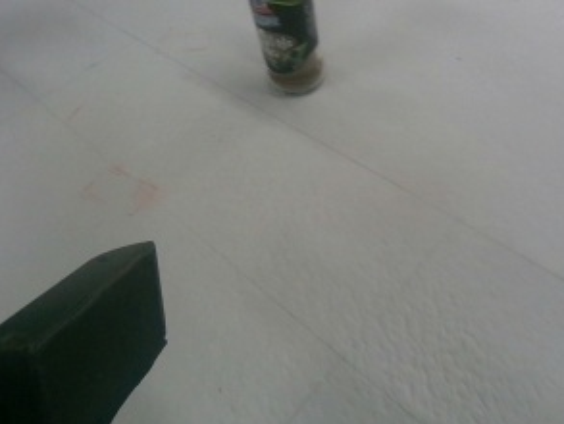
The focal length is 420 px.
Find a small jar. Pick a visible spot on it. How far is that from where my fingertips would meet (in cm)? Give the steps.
Where the fingertips would meet: at (363, 255), depth: about 11.2 cm
Small jar: at (295, 72), depth: about 26.8 cm
Ahead = object depth - fingertip depth = 26.8 - 11.2 = 15.6 cm
Right of the fingertips: about -3.1 cm
Down from the fingertips: about -10.8 cm
Total distance = sqrt(ahead^2 + right^2 + down^2) = sqrt(15.6^2 + (-3.1)^2 + (-10.8)^2) = 19.2 cm
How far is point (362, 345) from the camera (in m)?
0.186
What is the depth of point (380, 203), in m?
0.228
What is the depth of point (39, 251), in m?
0.235
